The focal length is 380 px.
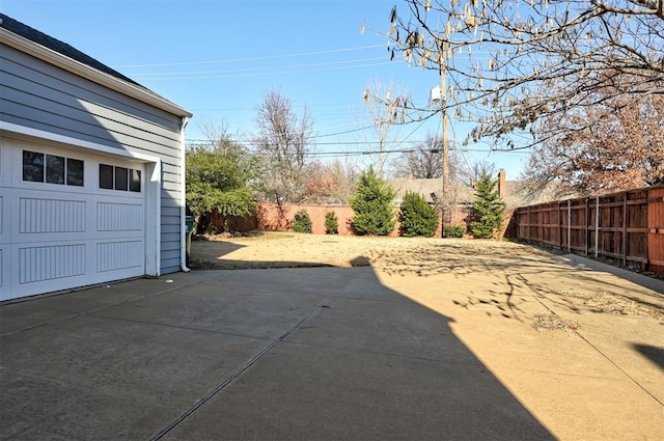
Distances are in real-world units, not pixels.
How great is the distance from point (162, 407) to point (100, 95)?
17.1ft

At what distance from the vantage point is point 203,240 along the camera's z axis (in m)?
17.5

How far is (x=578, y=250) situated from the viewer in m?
12.0

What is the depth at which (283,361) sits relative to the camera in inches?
126

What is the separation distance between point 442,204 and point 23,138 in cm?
1987

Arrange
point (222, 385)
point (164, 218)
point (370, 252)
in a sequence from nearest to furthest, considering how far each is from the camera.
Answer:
point (222, 385) → point (164, 218) → point (370, 252)

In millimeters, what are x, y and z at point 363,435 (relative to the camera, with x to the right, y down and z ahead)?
(180, 1225, 2168)

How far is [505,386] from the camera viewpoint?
9.38 feet

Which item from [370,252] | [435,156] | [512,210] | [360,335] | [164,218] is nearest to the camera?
[360,335]

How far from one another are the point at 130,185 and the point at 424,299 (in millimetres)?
5307

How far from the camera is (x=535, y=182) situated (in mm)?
20781

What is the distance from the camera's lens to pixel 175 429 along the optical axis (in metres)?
2.19

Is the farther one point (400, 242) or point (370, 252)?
point (400, 242)

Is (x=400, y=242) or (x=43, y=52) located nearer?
(x=43, y=52)

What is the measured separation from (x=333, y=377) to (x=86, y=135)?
511cm

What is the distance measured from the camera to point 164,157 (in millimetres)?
7156

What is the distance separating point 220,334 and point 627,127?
1838cm

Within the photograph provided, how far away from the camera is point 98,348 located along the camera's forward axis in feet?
11.0

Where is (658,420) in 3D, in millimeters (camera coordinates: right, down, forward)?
(2056, 1261, 2395)

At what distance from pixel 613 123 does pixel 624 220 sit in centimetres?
944

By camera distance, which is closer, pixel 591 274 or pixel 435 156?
pixel 591 274

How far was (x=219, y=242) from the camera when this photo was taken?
16.6 meters

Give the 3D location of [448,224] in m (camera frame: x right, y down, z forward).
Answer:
(6.73, 0.24, 21.91)
